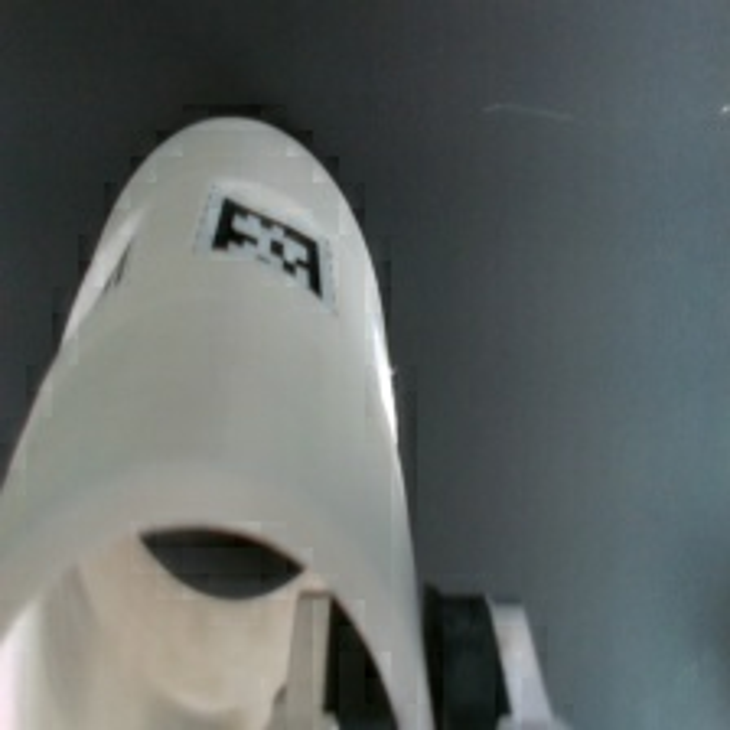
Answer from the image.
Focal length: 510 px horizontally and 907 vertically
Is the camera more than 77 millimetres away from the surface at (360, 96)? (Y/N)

Y.

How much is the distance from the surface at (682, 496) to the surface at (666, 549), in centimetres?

1.2 centimetres

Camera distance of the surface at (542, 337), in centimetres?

Maybe 16.4 centimetres.

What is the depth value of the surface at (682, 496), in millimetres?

Somewhere near 174 millimetres.

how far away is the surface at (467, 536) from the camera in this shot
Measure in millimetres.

It's 174 millimetres away.

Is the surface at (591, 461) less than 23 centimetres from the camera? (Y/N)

Y.

